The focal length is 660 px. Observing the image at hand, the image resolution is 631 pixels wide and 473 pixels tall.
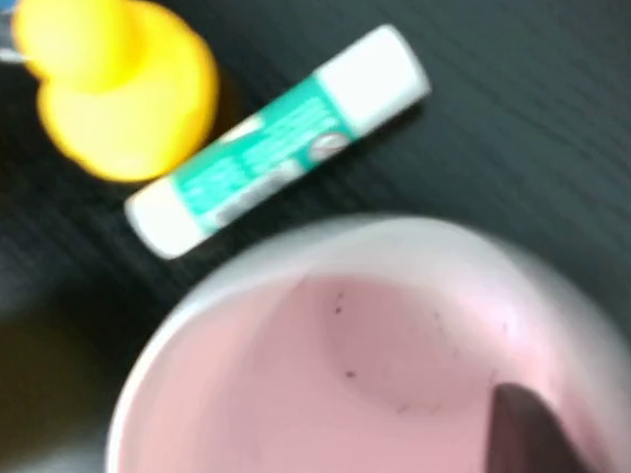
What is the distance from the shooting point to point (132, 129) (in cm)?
17.9

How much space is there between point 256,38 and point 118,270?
8.4 centimetres

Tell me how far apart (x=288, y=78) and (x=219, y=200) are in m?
0.046

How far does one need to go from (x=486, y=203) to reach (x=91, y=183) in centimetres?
12.2

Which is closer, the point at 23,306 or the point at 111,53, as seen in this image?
the point at 111,53

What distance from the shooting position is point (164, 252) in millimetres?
189

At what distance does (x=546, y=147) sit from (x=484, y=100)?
0.022 metres

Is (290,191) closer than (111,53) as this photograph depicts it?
No

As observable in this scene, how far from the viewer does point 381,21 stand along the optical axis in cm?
19.9

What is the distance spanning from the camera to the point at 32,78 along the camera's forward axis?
213 millimetres

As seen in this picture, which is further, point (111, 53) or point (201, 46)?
point (201, 46)

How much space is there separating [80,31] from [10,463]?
0.452 ft

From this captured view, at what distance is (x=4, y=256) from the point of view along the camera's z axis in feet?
0.701

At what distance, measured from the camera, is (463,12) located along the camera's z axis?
0.644 ft

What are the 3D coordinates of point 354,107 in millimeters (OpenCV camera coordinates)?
(11, -35, 182)

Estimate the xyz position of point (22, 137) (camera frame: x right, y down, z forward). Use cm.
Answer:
(-9.4, -3.2, 21.3)

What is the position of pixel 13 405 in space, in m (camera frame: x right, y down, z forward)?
(-0.096, 0.054, 0.209)

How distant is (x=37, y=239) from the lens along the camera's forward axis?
0.213 metres

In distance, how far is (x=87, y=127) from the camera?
17.9cm

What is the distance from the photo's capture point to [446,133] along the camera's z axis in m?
0.196

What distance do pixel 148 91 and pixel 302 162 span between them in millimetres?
46
